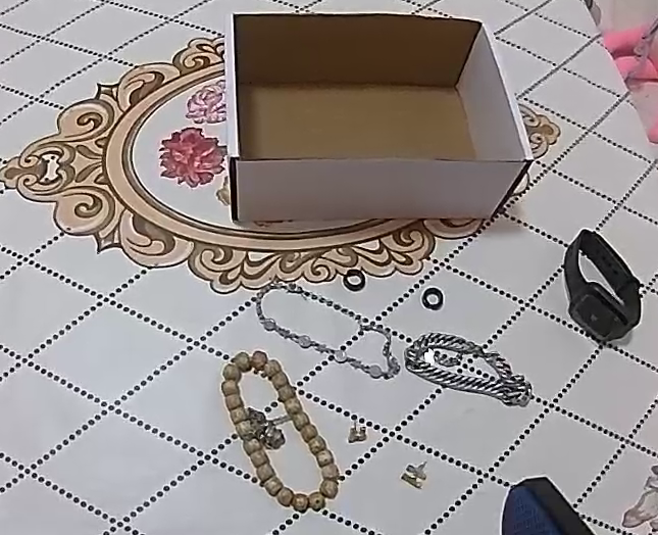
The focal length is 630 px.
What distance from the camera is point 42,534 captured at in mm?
299

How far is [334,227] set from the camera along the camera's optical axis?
400 millimetres

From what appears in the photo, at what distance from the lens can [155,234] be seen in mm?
383

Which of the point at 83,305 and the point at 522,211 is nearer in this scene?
the point at 83,305

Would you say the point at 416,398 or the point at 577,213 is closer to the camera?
the point at 416,398

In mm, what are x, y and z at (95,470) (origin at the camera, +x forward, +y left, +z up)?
(319, 129, -113)

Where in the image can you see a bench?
(134,63)

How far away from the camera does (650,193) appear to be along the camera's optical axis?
450 millimetres

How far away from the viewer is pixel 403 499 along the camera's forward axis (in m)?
0.335

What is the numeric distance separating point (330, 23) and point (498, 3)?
0.211 m

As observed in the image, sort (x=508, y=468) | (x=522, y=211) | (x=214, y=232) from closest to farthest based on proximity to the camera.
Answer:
1. (x=508, y=468)
2. (x=214, y=232)
3. (x=522, y=211)

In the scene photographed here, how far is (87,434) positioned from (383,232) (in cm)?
22.1

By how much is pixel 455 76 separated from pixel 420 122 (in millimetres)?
48

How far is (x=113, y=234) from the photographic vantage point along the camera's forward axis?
0.380 m

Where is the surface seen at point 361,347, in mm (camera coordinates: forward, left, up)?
(369, -20, -47)

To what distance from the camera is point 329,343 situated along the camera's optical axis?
0.368 m

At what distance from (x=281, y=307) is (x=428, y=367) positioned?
0.095 metres

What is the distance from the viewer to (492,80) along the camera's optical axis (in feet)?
1.296
